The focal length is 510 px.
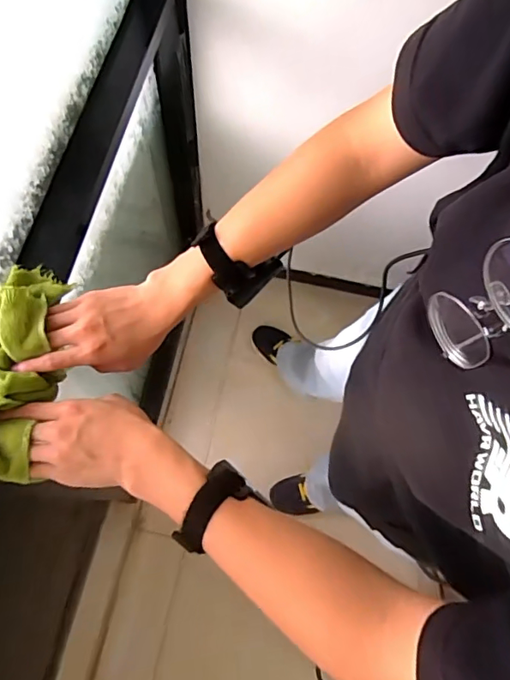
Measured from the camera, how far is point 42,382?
498 millimetres

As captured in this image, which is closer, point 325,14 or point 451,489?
point 451,489

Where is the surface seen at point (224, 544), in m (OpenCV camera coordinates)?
(-0.023, 0.150, 0.395)

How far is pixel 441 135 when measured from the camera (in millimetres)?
325

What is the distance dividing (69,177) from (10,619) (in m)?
1.017

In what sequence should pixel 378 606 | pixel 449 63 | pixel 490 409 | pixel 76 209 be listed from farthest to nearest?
pixel 76 209
pixel 378 606
pixel 449 63
pixel 490 409

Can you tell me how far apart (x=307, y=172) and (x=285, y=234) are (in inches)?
2.39

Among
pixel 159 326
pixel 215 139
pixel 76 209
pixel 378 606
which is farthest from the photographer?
pixel 215 139

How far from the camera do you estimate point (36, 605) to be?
1.221 meters

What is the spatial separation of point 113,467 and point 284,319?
1121 millimetres

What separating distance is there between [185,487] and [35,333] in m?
0.209

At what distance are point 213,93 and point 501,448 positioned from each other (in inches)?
35.39

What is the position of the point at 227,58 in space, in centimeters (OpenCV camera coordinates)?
(-5.0, -50.5, 86.9)

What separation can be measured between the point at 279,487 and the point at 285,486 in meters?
0.016

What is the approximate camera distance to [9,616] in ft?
3.849

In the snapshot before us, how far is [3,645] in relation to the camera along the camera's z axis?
1154 millimetres

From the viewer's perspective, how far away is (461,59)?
29.5 centimetres

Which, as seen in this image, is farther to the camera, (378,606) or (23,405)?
(23,405)

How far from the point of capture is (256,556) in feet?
1.253

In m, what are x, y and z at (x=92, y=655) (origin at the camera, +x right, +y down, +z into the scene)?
(-0.395, 0.754, 1.302)

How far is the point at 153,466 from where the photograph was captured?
0.445m

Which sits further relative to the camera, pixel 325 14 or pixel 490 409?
pixel 325 14

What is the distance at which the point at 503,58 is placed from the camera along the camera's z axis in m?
0.265
